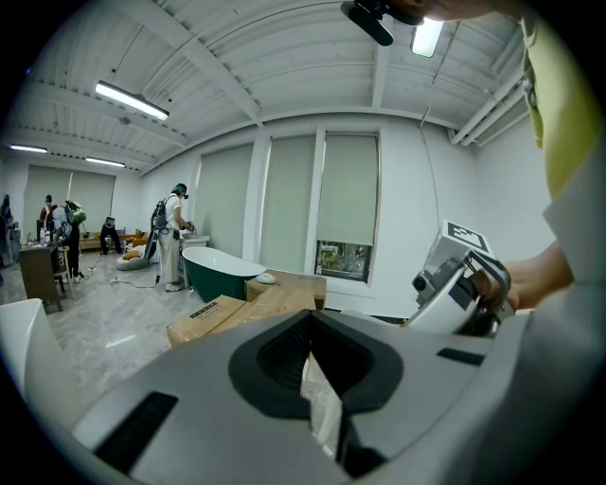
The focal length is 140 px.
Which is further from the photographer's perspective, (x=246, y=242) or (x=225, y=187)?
(x=225, y=187)

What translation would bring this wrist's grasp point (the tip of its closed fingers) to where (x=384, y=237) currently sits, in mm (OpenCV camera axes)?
(947, -105, 1482)

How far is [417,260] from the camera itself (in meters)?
1.497

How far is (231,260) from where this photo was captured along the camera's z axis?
1.923m

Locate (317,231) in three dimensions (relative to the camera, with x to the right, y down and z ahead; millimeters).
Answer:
(162, -132, 1881)

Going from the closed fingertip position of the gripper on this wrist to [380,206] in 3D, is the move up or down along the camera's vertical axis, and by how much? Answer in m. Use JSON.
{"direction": "up", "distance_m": 0.483}

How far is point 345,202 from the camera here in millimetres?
1775

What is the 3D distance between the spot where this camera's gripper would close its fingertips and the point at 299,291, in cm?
85.8

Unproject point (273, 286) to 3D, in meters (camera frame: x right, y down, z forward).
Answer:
(-0.293, 0.411, 1.253)

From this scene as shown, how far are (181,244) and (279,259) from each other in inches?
62.20

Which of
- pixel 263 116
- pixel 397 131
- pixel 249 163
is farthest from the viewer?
pixel 249 163

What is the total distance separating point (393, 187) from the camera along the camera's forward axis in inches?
59.96

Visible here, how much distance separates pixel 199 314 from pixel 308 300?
73.6cm

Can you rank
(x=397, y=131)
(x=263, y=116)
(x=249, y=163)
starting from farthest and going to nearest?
(x=249, y=163) > (x=263, y=116) > (x=397, y=131)

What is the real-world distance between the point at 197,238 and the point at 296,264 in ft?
5.582

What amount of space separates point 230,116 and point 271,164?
1.159m

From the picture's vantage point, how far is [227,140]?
2.083m

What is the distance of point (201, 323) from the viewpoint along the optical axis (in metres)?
0.686

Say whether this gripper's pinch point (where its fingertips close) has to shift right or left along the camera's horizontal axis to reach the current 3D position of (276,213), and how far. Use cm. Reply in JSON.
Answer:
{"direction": "left", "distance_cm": 42.7}

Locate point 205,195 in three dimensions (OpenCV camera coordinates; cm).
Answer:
(-195.3, -90.4, 241.3)

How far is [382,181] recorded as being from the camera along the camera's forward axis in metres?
1.554

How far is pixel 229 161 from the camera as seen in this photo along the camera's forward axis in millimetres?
2243

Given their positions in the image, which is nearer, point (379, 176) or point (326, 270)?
point (379, 176)

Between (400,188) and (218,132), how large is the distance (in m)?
3.010

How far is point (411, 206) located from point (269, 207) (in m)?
1.929

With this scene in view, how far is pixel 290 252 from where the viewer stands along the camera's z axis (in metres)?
2.039

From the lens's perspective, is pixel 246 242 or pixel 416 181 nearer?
pixel 416 181
